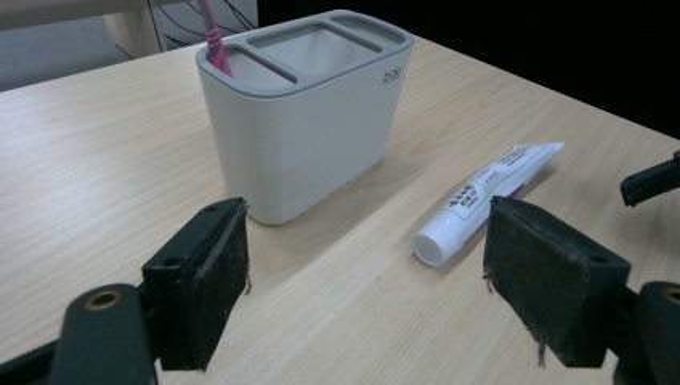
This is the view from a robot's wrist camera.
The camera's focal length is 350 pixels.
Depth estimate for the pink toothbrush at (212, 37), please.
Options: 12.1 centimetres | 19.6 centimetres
19.6 centimetres
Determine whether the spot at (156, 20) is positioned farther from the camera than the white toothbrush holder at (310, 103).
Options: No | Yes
Yes
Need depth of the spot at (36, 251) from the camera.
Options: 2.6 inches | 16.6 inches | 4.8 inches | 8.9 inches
8.9 inches
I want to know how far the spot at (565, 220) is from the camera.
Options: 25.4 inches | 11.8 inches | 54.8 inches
11.8 inches
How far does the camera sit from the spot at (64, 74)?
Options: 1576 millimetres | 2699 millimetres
1576 millimetres
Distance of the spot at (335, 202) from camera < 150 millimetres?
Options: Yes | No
No
